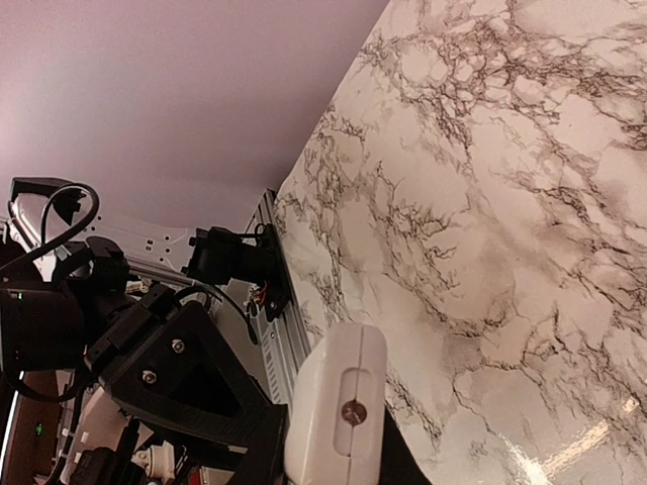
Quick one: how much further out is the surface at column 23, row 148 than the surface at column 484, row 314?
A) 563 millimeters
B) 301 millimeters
B) 301 millimeters
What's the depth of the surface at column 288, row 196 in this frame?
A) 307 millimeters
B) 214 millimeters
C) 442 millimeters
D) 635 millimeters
D) 635 millimeters
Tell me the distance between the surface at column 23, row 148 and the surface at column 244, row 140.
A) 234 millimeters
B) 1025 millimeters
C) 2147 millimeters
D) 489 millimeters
D) 489 millimeters
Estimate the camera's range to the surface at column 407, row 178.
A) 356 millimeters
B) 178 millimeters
A) 356 millimeters
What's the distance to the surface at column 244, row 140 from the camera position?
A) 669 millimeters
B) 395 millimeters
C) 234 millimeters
A) 669 millimeters
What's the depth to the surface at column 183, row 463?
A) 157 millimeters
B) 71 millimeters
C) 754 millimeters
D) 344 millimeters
C) 754 millimeters
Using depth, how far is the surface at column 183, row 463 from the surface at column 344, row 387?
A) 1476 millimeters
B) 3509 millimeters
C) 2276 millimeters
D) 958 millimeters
D) 958 millimeters
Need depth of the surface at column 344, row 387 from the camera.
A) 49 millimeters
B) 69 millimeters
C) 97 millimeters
B) 69 millimeters
